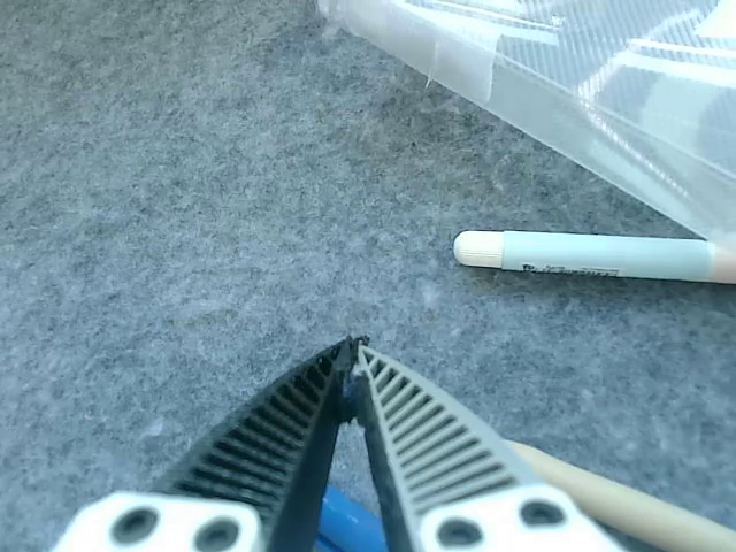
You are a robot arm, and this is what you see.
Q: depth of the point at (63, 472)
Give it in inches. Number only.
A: 7.0
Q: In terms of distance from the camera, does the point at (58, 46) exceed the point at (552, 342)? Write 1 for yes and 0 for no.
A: 1
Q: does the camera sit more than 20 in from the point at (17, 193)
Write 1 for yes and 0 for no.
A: 0
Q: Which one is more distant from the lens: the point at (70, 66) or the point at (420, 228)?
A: point at (70, 66)
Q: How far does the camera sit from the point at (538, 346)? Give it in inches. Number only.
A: 6.6
